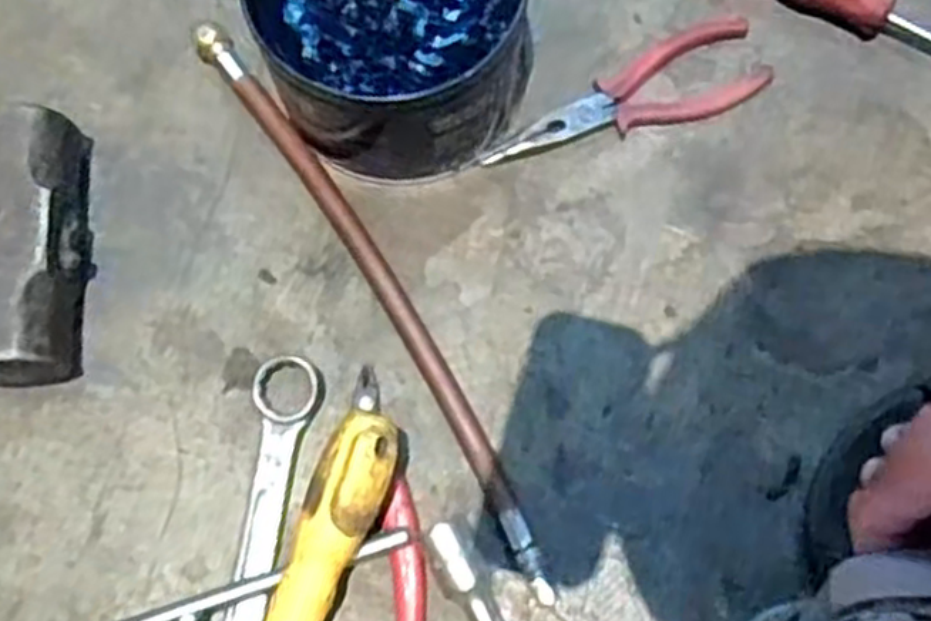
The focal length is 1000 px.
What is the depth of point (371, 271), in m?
0.474
